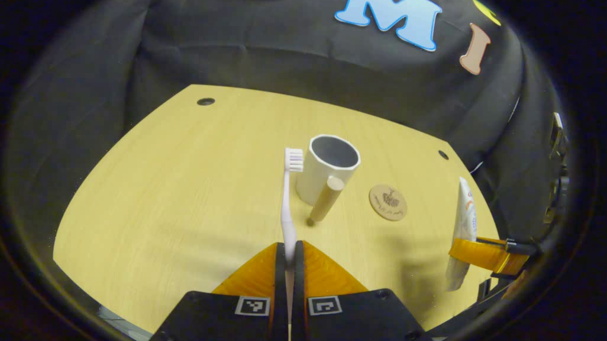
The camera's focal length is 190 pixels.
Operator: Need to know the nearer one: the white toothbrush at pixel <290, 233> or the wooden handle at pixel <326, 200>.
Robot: Looks like the white toothbrush.
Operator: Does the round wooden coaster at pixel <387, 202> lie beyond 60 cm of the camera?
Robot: No
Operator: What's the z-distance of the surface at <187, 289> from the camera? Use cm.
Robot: The surface at <187, 289> sits about 15.8 cm away.
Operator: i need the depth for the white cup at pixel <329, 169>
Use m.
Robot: 0.255 m.
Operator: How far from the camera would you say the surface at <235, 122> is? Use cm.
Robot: 44.9 cm, roughly.
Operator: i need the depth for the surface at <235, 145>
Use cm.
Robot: 38.0 cm or so.
